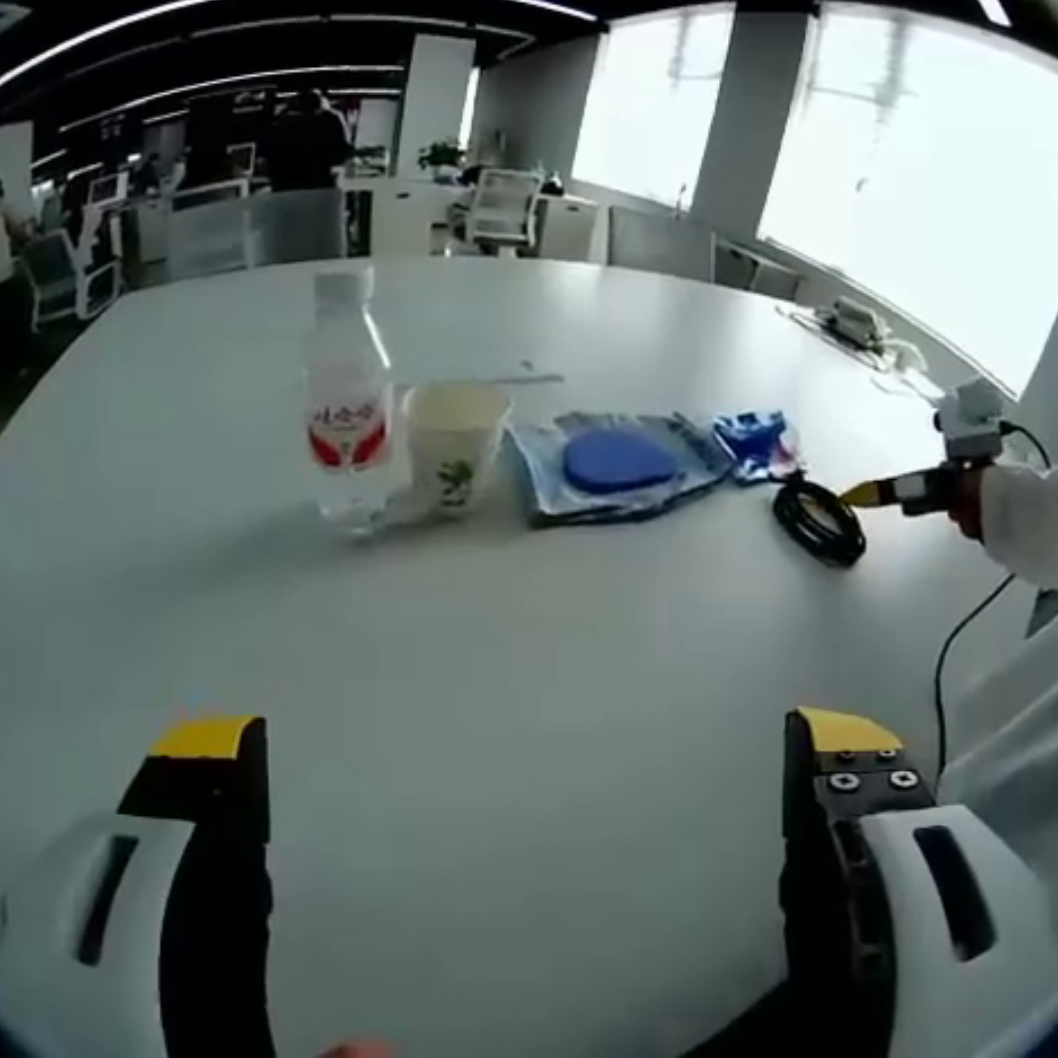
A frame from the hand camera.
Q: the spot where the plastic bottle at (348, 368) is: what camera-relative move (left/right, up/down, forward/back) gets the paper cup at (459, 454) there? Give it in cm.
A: 5.1 to the left, 3.9 up, 6.6 back
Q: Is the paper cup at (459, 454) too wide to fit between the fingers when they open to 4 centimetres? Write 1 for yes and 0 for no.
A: 1
